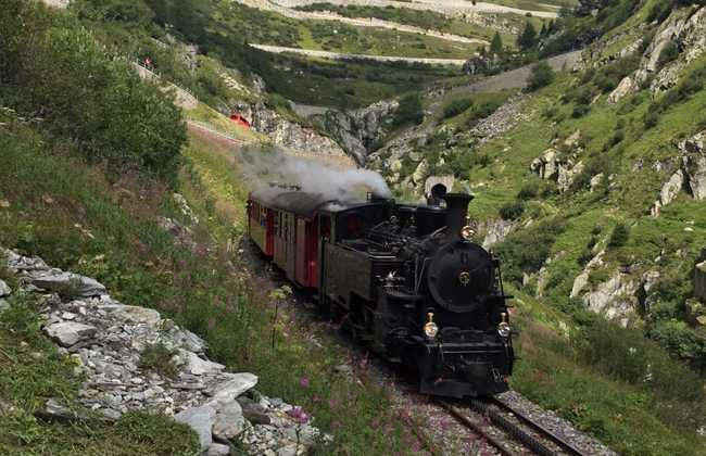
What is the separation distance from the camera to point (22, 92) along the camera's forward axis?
1308 centimetres

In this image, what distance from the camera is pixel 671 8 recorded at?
58969 mm

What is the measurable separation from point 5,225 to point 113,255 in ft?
4.28

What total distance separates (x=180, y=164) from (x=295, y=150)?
37.9 meters

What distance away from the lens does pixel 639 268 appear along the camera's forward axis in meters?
30.1

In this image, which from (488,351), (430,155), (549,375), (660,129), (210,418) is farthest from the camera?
(430,155)

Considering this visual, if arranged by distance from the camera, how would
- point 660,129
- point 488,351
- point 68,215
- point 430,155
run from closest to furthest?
point 68,215, point 488,351, point 660,129, point 430,155

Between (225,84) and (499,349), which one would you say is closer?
(499,349)

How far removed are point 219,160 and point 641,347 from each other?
91.6 feet

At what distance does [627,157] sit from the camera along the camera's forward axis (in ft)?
137

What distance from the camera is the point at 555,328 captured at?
72.7ft

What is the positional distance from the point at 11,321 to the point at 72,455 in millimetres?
1659

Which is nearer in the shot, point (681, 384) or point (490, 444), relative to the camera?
point (490, 444)

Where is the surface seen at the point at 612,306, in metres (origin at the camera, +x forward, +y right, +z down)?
(29.33, 13.69, 4.16)

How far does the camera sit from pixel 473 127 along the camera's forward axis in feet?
245

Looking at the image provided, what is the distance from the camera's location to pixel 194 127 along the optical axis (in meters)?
41.8

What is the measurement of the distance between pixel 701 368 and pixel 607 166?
892 inches

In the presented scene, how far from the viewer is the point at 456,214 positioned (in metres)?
10.2

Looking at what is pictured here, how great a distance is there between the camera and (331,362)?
9.25 m

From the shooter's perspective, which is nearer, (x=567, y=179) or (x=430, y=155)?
(x=567, y=179)

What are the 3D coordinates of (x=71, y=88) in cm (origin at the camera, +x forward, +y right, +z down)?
(1344, -683, -338)

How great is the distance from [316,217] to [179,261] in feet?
18.7

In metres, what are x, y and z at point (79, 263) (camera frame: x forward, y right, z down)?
(7.01, -3.45, 0.45)
